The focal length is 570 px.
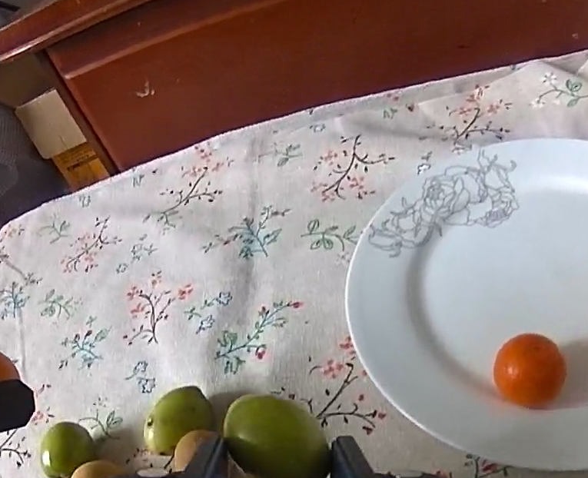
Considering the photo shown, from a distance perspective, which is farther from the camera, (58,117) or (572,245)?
(58,117)

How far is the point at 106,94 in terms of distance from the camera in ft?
1.391

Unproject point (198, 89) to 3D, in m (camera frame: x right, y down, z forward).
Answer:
(-0.070, -0.113, 0.418)

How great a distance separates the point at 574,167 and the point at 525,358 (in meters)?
0.148

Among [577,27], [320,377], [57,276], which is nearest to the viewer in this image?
[320,377]

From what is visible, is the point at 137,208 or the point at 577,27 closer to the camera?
the point at 577,27

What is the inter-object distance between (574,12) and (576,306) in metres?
0.229

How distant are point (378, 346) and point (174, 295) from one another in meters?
0.145

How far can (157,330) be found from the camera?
33.0cm

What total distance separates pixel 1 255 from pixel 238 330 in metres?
0.274

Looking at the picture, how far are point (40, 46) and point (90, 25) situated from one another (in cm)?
4.5

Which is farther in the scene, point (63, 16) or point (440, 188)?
point (63, 16)

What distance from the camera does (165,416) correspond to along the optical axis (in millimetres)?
253

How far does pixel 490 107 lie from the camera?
0.381m

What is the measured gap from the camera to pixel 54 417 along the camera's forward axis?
0.308 m

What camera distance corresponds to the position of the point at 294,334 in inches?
11.60

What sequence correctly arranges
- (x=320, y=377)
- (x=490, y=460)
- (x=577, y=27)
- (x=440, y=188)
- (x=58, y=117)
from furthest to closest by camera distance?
(x=58, y=117), (x=577, y=27), (x=440, y=188), (x=320, y=377), (x=490, y=460)

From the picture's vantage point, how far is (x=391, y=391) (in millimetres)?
234

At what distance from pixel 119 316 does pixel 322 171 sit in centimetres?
16.3

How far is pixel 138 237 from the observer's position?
1.338 ft

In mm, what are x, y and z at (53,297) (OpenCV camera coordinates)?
(-177, 40, 395)

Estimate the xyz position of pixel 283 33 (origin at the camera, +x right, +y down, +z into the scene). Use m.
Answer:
(-0.007, -0.145, 0.385)

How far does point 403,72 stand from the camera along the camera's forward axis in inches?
15.83
